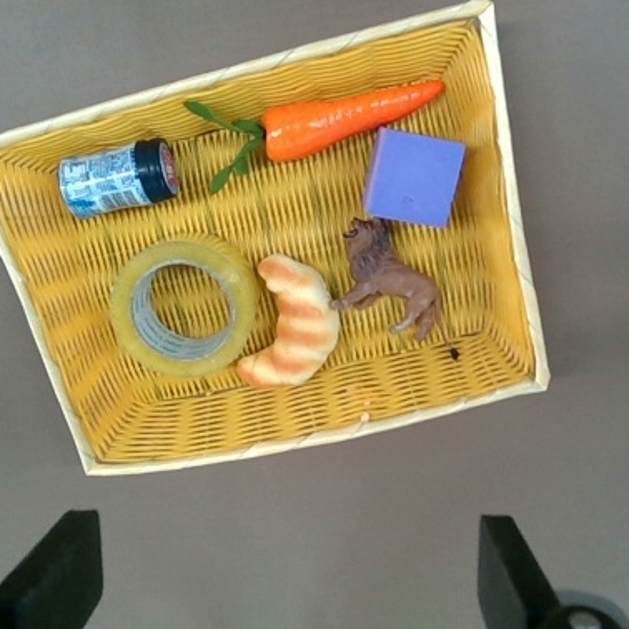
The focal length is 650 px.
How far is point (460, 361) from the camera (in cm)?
53.4
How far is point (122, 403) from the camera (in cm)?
57.3
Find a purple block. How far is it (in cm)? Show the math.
Location: (413, 175)
Edge pixels: (371, 170), (457, 187)
Size in pixels = √((457 - 371)² + (187 - 170)²) = 88 px
True size ≈ 6.4 cm
Depth = focal length · true size / size in pixels = 650 · 6.4 / 88 = 47.3 cm
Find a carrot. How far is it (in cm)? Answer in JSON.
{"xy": [295, 130], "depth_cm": 48.0}
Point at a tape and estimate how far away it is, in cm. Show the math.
Location: (165, 351)
Edge pixels: (110, 306), (257, 306)
Size in pixels = 257 - 110 = 147 px
True size ≈ 11.4 cm
Depth = focal length · true size / size in pixels = 650 · 11.4 / 147 = 50.4 cm
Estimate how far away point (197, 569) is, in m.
0.627
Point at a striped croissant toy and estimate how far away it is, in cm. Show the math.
Location: (307, 326)
Edge pixels: (280, 385), (306, 265)
Size in pixels = √((306 - 280)² + (385 - 265)²) = 123 px
True size ≈ 10.4 cm
Depth = focal length · true size / size in pixels = 650 · 10.4 / 123 = 55.0 cm
